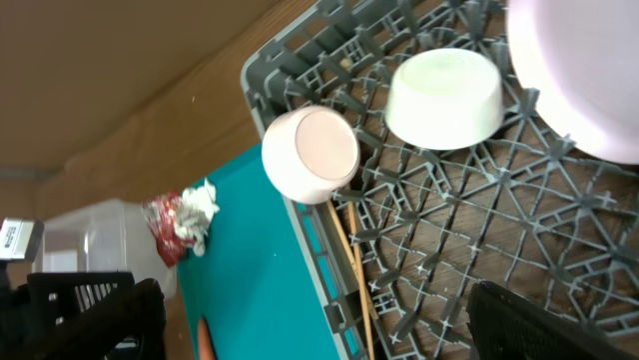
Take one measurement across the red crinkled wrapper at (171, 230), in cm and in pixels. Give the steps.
Real size ≈ 12.0 cm
Edges: (159, 196), (181, 257)
Size in pixels = √((181 − 159)² + (257 − 196)²) = 65 px
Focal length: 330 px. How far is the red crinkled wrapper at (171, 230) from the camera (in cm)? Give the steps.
Depth = focal length × real size ÷ size in pixels = 330 × 12.0 ÷ 65 = 60.9 cm
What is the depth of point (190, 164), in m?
0.62
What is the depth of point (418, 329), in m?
0.38
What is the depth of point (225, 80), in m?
0.60
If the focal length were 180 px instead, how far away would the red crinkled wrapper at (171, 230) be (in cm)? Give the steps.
Depth = focal length × real size ÷ size in pixels = 180 × 12.0 ÷ 65 = 33.2 cm
